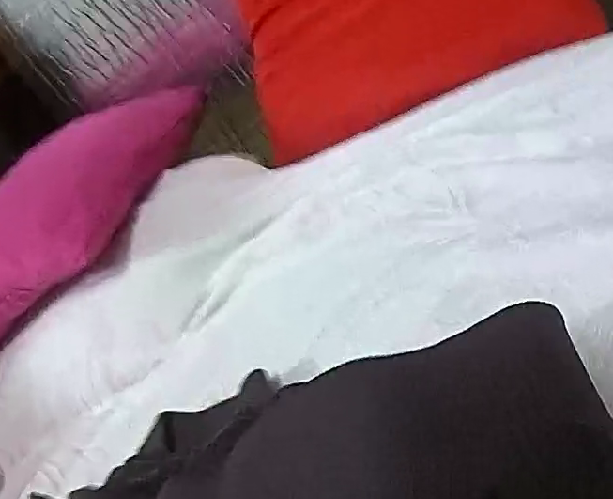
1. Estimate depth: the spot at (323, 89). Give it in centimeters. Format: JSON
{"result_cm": 63.9}
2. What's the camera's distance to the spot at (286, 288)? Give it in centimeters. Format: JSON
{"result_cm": 43.4}
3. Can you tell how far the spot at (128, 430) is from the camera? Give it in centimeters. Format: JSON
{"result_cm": 48.1}
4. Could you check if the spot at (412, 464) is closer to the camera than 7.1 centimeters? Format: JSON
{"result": false}
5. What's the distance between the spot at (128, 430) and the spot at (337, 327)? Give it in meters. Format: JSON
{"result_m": 0.242}
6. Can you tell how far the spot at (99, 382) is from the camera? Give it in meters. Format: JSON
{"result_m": 0.575}
